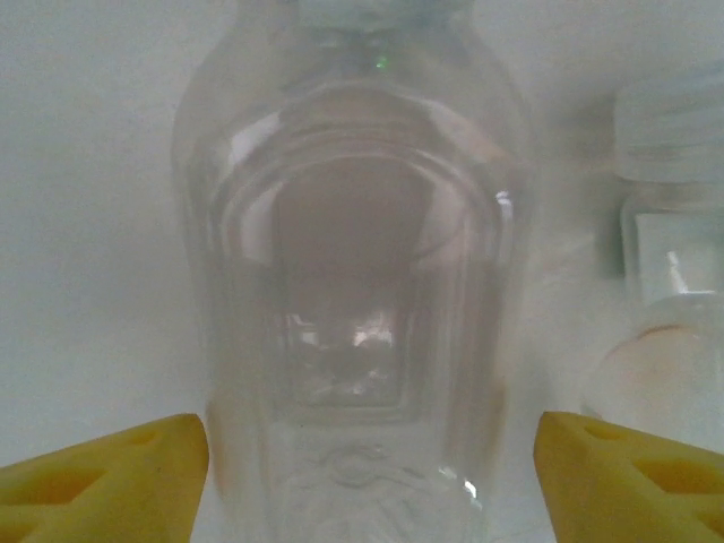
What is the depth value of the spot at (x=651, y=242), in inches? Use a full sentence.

The range from the camera to the spot at (x=651, y=242) is 4.9 in.

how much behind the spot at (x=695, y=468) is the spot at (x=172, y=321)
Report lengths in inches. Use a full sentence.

The depth gap between the spot at (x=695, y=468) and the farther spot at (x=172, y=321) is 2.3 in.

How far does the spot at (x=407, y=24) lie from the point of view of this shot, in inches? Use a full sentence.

The camera's distance to the spot at (x=407, y=24) comes out to 3.9 in.

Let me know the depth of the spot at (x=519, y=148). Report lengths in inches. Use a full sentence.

The camera is separated from the spot at (x=519, y=148) by 4.4 in.

